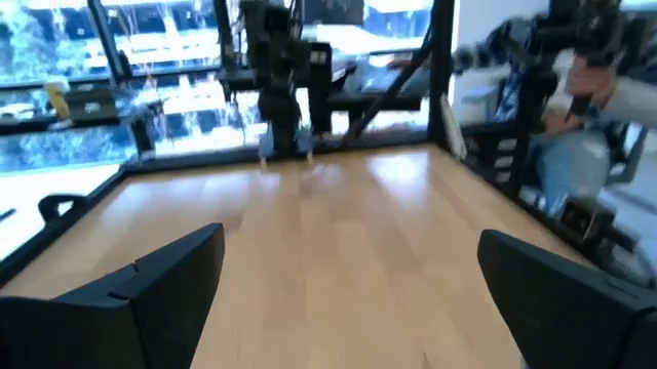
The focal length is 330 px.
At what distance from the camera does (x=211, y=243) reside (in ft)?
0.293

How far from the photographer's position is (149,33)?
7.950ft

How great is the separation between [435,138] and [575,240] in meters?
0.443

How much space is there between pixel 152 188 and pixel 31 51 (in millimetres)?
2520

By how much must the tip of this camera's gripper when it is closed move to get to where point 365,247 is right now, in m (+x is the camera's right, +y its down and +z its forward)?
(0.036, 0.061, 0.333)

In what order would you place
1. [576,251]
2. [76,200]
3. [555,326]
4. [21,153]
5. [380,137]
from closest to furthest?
[555,326], [576,251], [76,200], [380,137], [21,153]

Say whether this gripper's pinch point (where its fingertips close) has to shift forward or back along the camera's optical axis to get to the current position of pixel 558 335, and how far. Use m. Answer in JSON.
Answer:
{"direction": "back", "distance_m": 0.036}

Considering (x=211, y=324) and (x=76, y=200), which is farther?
(x=76, y=200)

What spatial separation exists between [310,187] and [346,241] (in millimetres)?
198

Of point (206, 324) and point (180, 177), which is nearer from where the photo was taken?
point (206, 324)

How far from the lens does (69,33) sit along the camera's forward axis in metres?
2.324

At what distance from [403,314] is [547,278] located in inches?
11.07

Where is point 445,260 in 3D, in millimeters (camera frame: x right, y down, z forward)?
(139, 90, 406)

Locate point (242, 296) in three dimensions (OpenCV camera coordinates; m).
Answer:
(-0.101, 0.124, 0.376)

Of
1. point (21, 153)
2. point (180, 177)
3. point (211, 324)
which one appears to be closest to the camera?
point (211, 324)

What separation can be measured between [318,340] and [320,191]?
13.01 inches

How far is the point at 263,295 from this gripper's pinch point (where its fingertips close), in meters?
0.298

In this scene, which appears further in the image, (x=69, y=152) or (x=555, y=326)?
(x=69, y=152)

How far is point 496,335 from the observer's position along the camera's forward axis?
0.303 metres

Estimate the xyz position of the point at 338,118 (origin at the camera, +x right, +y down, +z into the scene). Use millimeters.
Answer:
(16, -164, 788)

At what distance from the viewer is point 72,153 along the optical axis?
2.777 metres

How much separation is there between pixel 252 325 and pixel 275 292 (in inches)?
1.94

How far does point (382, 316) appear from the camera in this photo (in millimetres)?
335

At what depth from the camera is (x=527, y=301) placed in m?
0.083

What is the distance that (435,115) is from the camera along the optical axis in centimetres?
78.3

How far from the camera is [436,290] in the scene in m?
0.362

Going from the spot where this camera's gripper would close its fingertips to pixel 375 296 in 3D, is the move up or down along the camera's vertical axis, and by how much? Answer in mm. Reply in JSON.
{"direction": "down", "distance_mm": 100}
